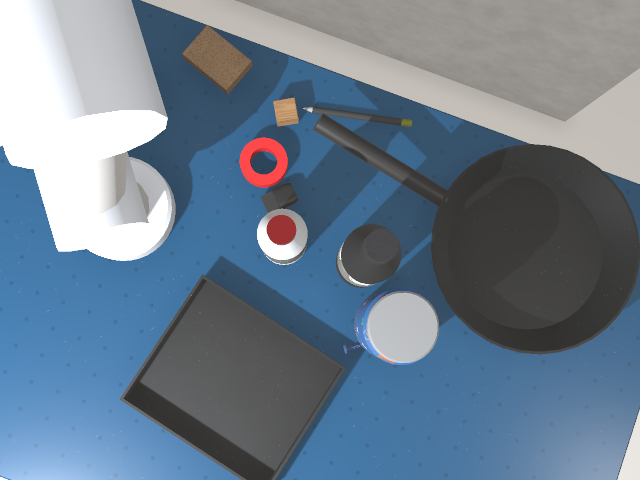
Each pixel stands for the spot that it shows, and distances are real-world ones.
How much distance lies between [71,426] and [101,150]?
0.525 m

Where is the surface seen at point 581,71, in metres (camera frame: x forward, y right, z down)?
(1.494, 0.510, -0.328)

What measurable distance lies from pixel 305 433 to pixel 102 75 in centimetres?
58.8

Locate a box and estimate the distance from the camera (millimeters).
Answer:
(217, 59), 908 millimeters

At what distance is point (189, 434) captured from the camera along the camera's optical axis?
88.2 centimetres

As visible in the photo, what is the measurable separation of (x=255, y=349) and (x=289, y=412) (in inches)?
3.25

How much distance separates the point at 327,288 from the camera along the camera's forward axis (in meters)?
0.906

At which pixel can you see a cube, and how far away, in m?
[286, 111], 0.899 m

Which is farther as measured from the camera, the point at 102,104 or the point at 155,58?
the point at 155,58

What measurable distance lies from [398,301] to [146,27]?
0.461 meters

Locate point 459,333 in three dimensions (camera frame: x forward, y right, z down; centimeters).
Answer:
(90.5, 16.5, 11.0)

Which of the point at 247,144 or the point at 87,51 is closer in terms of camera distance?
the point at 87,51

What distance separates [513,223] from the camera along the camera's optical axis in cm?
91.5

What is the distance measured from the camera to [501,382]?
901 millimetres

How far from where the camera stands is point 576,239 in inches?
36.05

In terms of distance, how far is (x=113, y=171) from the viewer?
59.0cm

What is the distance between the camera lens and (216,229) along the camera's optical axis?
2.982 feet

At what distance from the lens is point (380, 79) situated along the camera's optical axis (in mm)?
1782

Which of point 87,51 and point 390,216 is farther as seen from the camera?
point 390,216
